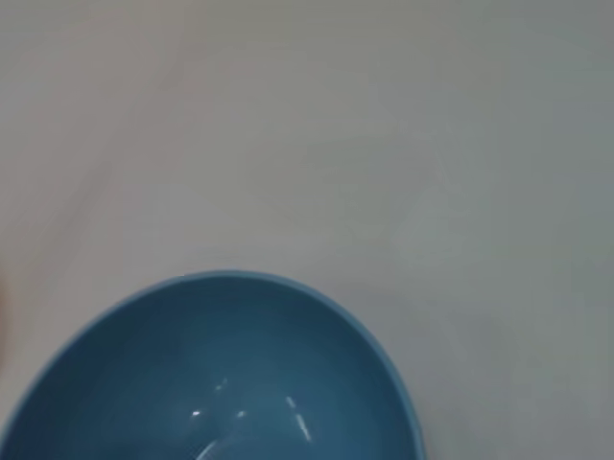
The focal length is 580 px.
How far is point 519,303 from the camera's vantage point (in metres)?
0.30

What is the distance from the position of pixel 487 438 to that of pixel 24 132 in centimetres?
36.1

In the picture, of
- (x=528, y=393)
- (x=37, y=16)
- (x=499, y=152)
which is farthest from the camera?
(x=37, y=16)

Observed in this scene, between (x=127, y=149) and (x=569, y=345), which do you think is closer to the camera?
(x=569, y=345)

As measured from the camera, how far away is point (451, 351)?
28.8 cm

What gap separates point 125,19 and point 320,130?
0.680 ft

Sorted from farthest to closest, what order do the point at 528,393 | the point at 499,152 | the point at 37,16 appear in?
the point at 37,16 → the point at 499,152 → the point at 528,393

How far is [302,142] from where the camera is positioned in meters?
0.37

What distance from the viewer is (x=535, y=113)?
35.2cm

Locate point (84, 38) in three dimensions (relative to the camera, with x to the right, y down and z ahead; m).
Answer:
(-0.179, -0.151, 0.460)

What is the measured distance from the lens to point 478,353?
11.28 inches

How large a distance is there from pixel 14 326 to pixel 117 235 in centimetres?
7.6

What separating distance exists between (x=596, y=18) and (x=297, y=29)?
20.1 centimetres

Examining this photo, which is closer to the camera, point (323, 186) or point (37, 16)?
point (323, 186)

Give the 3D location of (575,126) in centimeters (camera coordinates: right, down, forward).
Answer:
(15.3, -6.2, 34.4)

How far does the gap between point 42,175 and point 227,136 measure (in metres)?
0.13

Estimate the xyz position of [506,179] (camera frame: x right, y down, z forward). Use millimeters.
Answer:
(109, -29, 332)

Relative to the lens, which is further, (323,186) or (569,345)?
(323,186)

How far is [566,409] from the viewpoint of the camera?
0.27 m

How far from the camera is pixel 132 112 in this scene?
408 mm

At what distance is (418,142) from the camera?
1.165 ft

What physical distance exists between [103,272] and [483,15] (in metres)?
0.30

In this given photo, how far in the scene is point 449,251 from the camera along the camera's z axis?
1.036ft
